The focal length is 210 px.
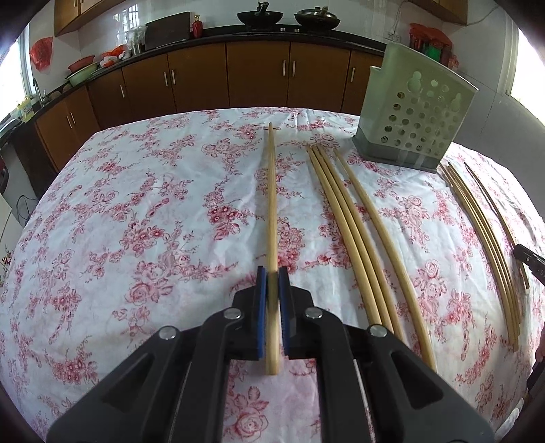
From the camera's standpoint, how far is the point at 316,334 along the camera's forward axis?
0.208 feet

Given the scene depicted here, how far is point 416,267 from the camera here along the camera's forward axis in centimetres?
13.4

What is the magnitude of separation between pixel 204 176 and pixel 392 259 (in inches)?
7.07

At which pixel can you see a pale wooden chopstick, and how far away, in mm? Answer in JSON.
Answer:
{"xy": [271, 191], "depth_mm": 176}

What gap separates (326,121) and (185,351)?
1.048 ft

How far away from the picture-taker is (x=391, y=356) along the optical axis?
0.047 m

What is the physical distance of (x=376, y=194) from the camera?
184mm

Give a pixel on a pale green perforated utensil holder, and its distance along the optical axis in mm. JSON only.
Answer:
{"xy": [415, 115], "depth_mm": 165}

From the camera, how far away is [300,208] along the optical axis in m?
0.168

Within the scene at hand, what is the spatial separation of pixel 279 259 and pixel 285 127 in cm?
19.4

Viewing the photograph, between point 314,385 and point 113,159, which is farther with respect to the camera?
point 113,159

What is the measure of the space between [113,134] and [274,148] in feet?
0.985

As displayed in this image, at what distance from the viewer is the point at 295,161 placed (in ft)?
0.687

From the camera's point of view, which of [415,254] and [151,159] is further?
[151,159]

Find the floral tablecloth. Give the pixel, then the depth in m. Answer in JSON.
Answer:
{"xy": [153, 211], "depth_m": 0.161}

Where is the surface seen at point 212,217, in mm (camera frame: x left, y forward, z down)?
(46, 159, -4)

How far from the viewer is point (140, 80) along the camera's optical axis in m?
0.958

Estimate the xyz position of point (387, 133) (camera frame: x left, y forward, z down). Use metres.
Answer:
(-0.129, 0.192, -0.098)

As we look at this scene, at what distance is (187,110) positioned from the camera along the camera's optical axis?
1.201m

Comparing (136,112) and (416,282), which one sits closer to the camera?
(416,282)
